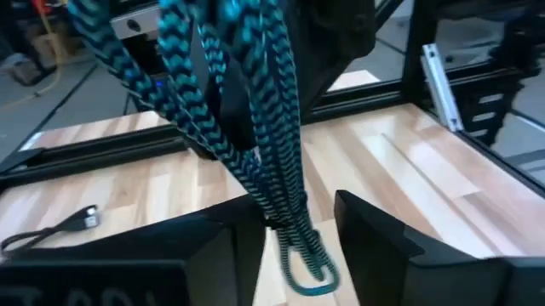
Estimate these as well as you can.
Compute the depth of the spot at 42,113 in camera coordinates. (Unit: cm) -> I'd estimate 276.5 cm.
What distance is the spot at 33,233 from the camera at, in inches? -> I'd say 13.7 in.
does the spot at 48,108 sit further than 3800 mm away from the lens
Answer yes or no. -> No
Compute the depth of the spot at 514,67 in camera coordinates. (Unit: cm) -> It's roughly 54.5 cm from the lens.
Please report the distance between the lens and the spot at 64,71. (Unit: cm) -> Close to 377.4 cm.
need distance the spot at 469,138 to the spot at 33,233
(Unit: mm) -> Best guess: 623 mm.
